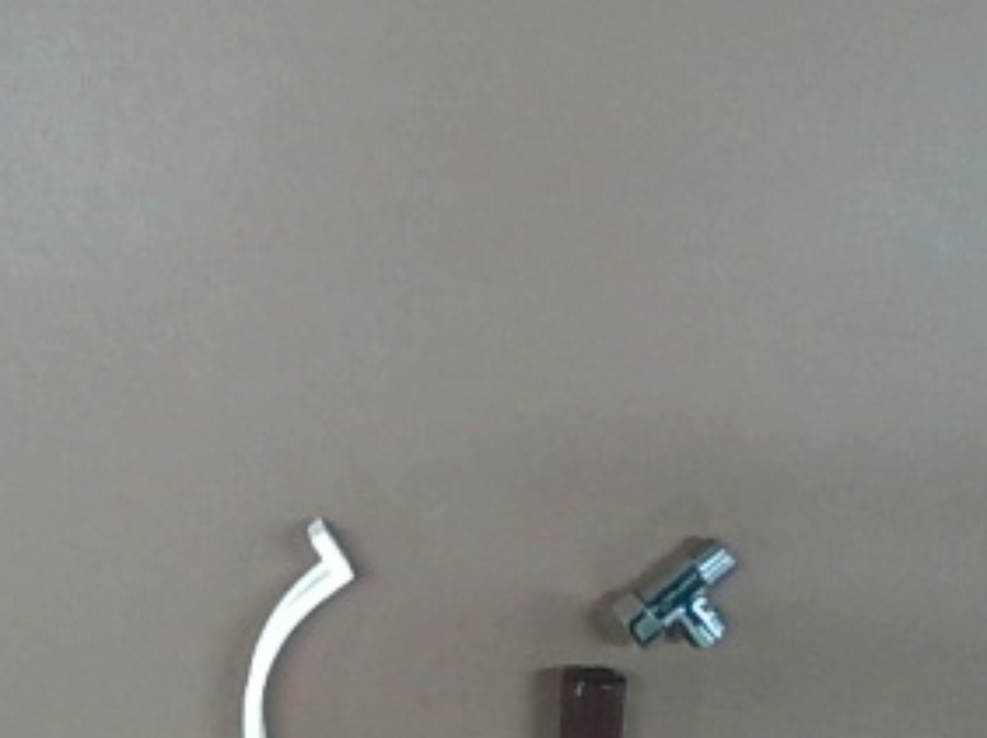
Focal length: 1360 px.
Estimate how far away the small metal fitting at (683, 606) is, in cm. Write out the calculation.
Actual span: about 5.3 cm
Endpoints: (633, 643), (727, 576)
Span in pixels = sqrt((727 - 633)^2 + (643 - 576)^2) = 115 px
Distance = focal length * actual span / span in pixels = 1360 * 5.3 / 115 = 62.7 cm
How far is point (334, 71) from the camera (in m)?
0.61
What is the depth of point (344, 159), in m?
0.61
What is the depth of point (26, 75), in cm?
59.9
